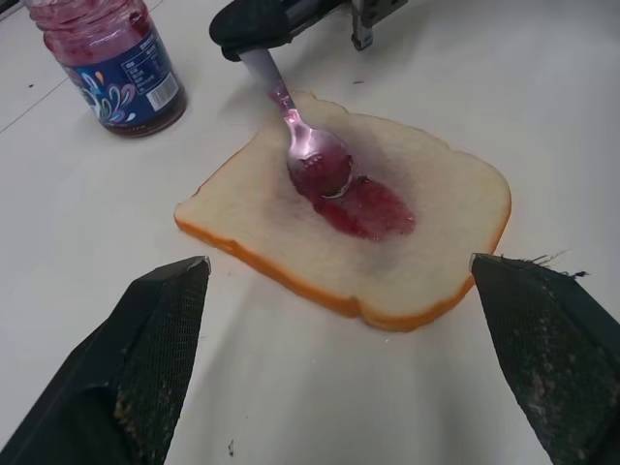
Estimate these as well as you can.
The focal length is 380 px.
Checking: how far is point (373,400) from my camera right now? Report lengths in centimetres. Just the number.
Answer: 13.3
For the log: distance between point (192,350) and point (595,265)? Report lengths in centimetres. Just the number.
Answer: 15.1
depth from camera for point (192,350)
Report lengths in centimetres. Just the number.
Answer: 8.9
Is point (595,265) or is point (410,89) the farther one from the camera?
Answer: point (410,89)
When you look at this photo, can you tell me which of the two, point (220,101) or point (414,196), is positioned farther away from the camera that took it?
Answer: point (220,101)
Please report the distance between the lens and point (320,264). Report lengths in centimetres. Just the number.
Answer: 15.0
Point (220,101) from point (414,196), distance? Report lengths in centimetres. Just the number.
Answer: 14.9
